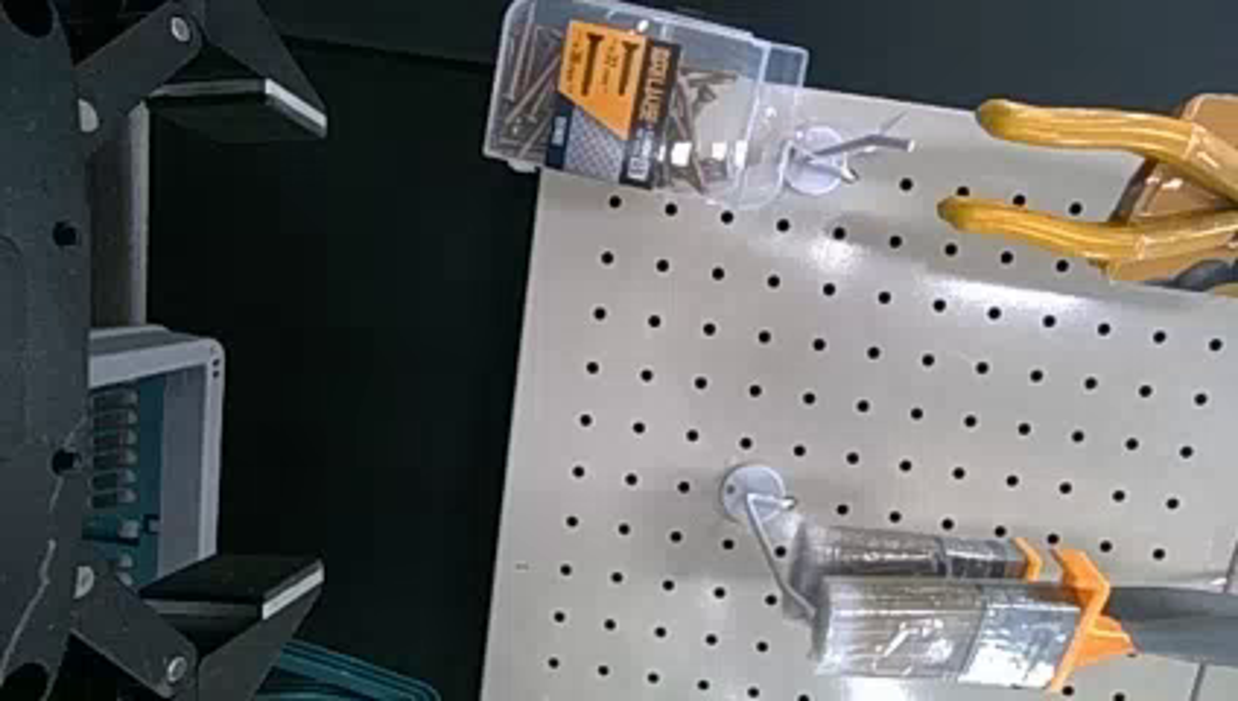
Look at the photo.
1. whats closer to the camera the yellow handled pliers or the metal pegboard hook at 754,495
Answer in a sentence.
Of the metal pegboard hook at 754,495 and the yellow handled pliers, the one nearer the lens is the yellow handled pliers.
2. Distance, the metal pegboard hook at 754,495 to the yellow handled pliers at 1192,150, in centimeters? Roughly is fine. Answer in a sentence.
Going straight from the metal pegboard hook at 754,495 to the yellow handled pliers at 1192,150 covers 23 centimetres.
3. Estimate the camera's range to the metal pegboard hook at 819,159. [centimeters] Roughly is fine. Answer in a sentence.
Measured from the camera, the metal pegboard hook at 819,159 is 32 centimetres away.
